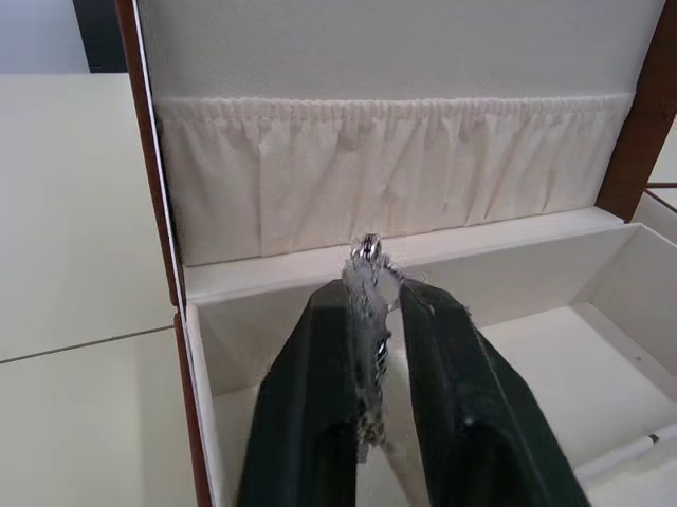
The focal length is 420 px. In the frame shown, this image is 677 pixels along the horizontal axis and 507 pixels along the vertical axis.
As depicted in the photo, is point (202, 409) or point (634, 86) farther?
point (634, 86)

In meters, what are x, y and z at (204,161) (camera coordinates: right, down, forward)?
(-0.043, -0.030, 0.134)

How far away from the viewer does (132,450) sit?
0.152 metres

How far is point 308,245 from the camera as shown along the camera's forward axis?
16.5 cm

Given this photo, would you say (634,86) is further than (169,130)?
Yes

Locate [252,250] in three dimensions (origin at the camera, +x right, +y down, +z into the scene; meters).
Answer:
(-0.032, -0.001, 0.155)

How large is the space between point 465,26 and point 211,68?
0.302ft

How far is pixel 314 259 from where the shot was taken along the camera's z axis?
0.543 ft

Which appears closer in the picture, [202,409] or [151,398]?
[202,409]

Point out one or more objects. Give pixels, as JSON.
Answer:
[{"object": "thin silvery chain", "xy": [368, 277]}]

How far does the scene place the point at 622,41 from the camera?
0.581ft

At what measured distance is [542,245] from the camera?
19.4 cm

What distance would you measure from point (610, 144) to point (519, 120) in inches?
2.53

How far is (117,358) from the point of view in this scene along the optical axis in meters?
0.181

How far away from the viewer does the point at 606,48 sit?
17.6 centimetres

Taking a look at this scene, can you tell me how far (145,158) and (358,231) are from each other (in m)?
0.084

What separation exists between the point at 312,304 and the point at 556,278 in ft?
0.567

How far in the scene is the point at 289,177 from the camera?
0.148 meters
